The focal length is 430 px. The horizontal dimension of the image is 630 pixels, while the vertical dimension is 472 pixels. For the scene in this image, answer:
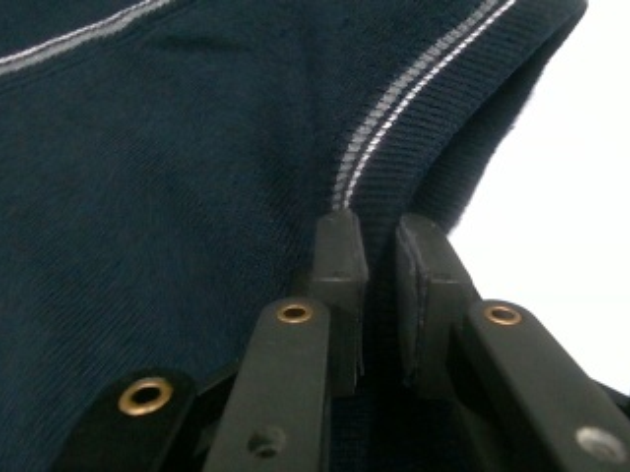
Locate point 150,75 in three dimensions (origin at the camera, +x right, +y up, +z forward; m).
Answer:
(-0.059, 0.057, 0.156)

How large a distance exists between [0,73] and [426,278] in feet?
0.56

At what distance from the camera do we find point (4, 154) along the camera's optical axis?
0.15 metres

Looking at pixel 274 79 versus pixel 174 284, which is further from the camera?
pixel 274 79

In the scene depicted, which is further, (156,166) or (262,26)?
(262,26)

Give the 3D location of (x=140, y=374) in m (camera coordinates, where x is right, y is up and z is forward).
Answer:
(-0.026, -0.021, 0.065)

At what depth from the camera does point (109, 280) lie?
0.11 m

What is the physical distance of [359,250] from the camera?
9.0 cm

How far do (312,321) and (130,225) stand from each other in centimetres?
7.1

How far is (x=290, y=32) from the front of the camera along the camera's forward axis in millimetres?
161

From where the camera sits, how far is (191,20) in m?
0.17

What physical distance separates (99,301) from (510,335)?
0.301 ft

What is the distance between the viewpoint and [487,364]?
0.206ft

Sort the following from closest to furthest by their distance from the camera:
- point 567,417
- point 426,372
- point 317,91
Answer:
point 567,417 < point 426,372 < point 317,91

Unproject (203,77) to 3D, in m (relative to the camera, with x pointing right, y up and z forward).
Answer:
(-0.039, 0.056, 0.153)

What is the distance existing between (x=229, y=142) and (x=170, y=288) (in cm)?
5.0

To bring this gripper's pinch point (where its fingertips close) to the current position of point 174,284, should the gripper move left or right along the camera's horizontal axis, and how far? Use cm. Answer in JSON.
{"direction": "left", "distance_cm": 5.1}

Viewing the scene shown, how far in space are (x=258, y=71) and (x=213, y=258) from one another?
76 millimetres

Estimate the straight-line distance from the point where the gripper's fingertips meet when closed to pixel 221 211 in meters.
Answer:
0.04

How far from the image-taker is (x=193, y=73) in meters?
0.15

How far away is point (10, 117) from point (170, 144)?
0.213 ft

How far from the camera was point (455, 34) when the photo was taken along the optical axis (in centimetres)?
12.0

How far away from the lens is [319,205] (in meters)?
0.12

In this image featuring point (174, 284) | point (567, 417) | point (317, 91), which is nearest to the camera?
point (567, 417)

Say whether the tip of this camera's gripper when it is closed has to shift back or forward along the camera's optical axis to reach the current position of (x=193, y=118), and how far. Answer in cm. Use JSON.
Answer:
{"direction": "forward", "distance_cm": 3.0}

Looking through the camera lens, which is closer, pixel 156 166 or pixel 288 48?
pixel 156 166

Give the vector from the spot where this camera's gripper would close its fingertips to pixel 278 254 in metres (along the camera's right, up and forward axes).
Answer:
(-0.025, 0.004, 0.002)
